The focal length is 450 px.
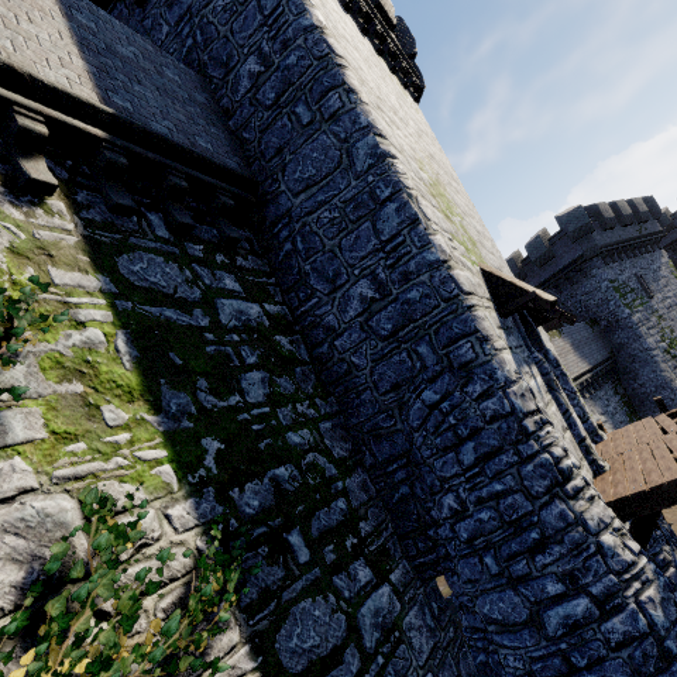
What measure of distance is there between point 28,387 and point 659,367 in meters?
30.8

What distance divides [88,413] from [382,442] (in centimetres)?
461

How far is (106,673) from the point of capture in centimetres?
324

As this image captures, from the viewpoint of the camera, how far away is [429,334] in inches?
289

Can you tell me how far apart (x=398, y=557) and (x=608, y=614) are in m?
3.15

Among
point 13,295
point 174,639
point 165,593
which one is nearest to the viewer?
point 174,639

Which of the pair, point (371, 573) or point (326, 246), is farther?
point (326, 246)

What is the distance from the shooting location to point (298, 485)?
634 centimetres

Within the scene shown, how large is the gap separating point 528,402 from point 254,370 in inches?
167

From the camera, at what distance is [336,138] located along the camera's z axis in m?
8.31

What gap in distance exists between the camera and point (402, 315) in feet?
24.9

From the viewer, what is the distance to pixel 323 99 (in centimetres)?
846

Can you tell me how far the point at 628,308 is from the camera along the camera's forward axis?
2680 cm

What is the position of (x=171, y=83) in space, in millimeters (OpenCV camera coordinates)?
(-2835, -4357, 8577)

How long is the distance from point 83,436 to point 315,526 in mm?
3167

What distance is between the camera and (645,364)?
25804 mm

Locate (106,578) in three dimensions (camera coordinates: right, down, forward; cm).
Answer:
(-182, 191, 358)

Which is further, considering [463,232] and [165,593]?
[463,232]

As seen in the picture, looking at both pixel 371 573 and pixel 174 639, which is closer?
pixel 174 639

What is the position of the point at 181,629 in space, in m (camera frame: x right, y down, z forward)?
(-1.38, 2.59, 3.91)

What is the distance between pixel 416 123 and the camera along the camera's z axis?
1394 centimetres

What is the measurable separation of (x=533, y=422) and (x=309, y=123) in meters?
6.51

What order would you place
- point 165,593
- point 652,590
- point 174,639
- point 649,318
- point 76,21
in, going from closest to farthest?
point 174,639 < point 165,593 < point 652,590 < point 76,21 < point 649,318
